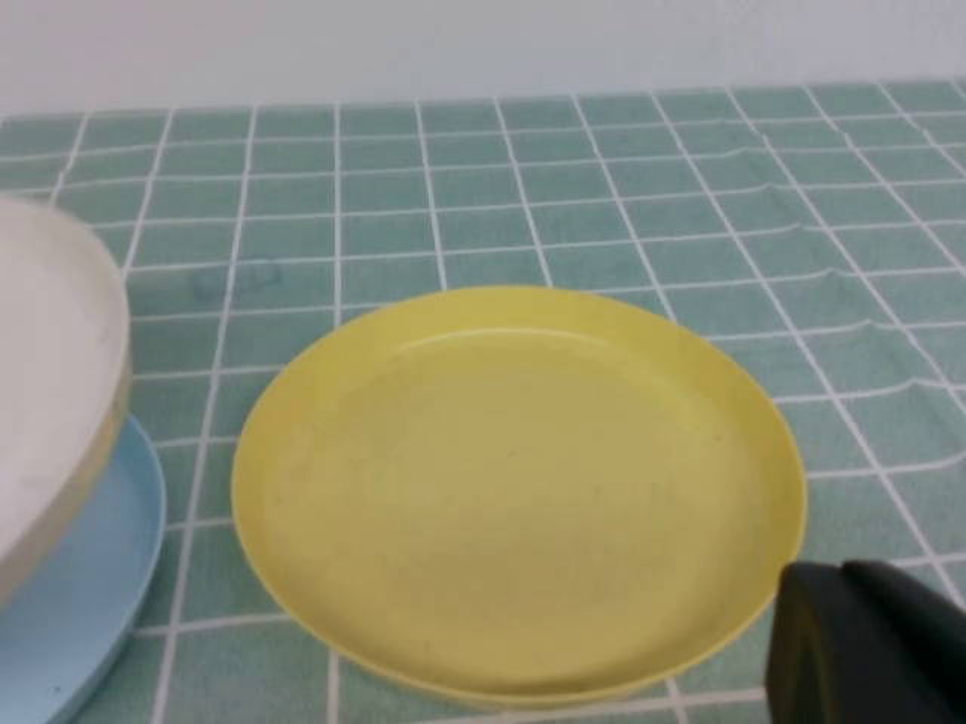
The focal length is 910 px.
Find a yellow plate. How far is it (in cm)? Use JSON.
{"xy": [512, 484], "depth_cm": 32.0}
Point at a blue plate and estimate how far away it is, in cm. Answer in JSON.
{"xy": [76, 587], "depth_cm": 28.9}
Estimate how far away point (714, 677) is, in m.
0.27
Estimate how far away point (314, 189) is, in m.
0.46
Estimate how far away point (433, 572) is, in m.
0.29
